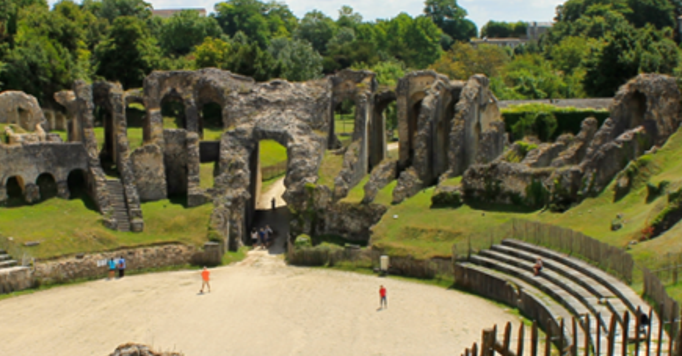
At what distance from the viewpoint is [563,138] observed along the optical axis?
3553cm

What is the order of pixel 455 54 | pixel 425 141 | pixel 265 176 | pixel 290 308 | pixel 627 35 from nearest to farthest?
pixel 290 308 → pixel 425 141 → pixel 265 176 → pixel 627 35 → pixel 455 54

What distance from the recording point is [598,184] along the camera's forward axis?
31.4m

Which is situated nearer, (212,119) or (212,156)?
(212,156)

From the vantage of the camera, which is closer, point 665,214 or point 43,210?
point 665,214

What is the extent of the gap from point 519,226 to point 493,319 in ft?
17.6

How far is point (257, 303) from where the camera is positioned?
2563 centimetres

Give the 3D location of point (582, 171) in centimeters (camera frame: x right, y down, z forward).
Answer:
(819, -23, 3144)

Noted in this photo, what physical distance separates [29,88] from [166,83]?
35.8ft

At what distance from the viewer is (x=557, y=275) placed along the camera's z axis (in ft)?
80.9

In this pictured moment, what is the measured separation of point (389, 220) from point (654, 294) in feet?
46.1

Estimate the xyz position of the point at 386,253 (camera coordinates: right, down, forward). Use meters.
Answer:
(1.45, 2.48, 29.82)

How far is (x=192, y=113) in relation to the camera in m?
39.2

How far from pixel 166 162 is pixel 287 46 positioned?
135 feet

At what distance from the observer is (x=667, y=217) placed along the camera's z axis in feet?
84.7

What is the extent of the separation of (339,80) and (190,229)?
12.6 metres

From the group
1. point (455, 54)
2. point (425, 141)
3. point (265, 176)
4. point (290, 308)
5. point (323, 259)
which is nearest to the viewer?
point (290, 308)

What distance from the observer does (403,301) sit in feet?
83.4

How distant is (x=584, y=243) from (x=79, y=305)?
46.7ft

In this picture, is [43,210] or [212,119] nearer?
[43,210]

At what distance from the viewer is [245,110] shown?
1538 inches

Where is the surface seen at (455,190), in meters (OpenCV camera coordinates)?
(4.16, 0.45, 33.47)

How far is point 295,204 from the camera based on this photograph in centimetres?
3454
